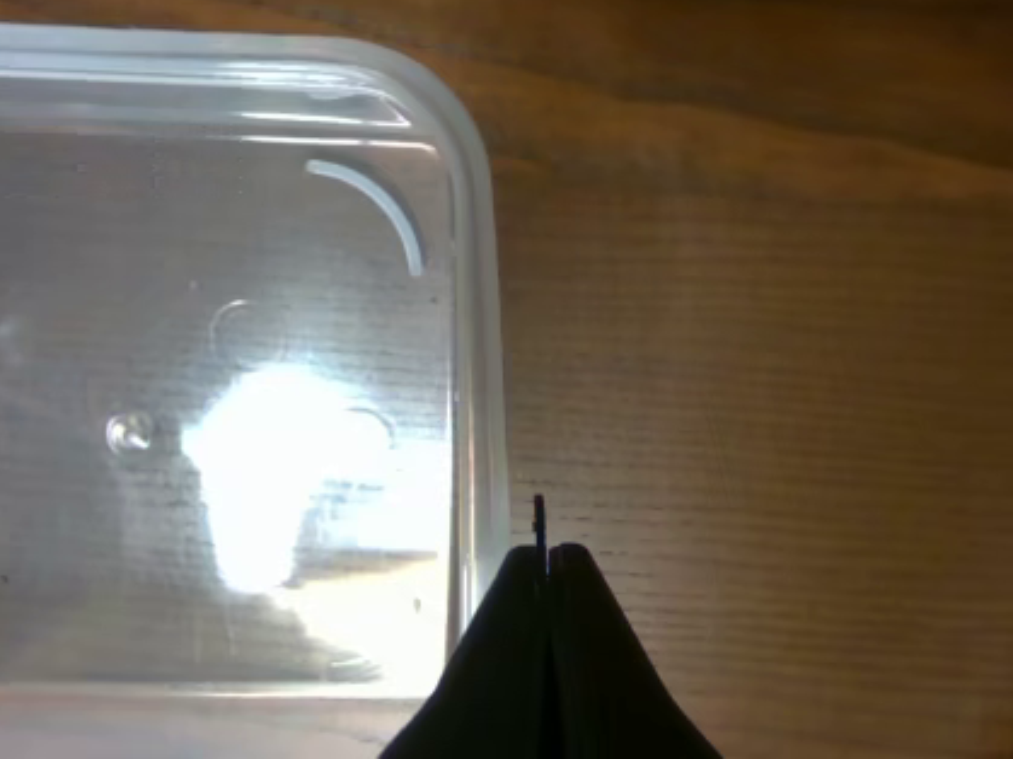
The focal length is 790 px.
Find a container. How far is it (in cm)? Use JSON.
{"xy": [146, 491], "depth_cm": 21.3}
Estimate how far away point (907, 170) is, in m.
0.200
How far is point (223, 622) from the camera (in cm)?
22.3
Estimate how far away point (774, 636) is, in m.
0.229
